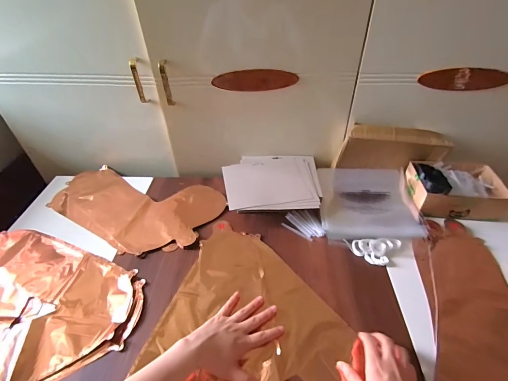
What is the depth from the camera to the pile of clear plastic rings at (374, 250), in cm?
59.7
